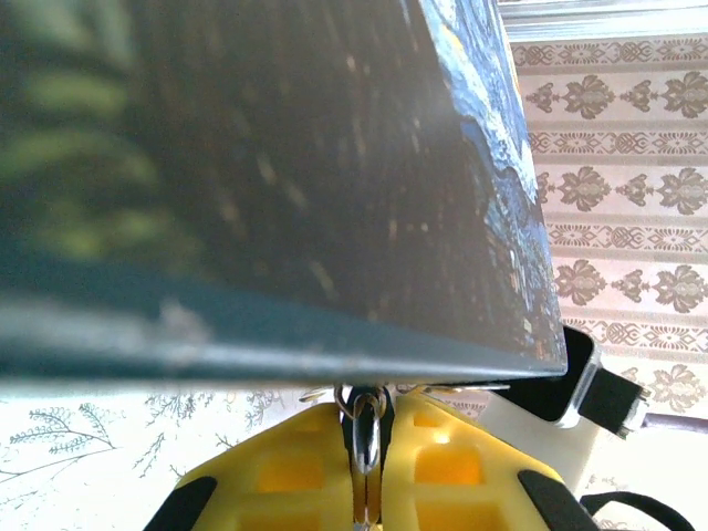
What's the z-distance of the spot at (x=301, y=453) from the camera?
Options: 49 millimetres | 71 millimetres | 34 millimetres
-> 71 millimetres
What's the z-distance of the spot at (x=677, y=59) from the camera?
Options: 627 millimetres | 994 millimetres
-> 627 millimetres
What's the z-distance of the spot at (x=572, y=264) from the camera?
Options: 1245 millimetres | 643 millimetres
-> 643 millimetres
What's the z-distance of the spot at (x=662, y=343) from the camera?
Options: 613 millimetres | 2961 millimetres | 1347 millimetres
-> 613 millimetres
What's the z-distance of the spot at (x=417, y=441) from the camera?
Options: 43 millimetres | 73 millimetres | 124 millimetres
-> 73 millimetres
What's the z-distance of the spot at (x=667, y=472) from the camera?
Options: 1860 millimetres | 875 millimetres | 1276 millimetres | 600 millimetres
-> 600 millimetres
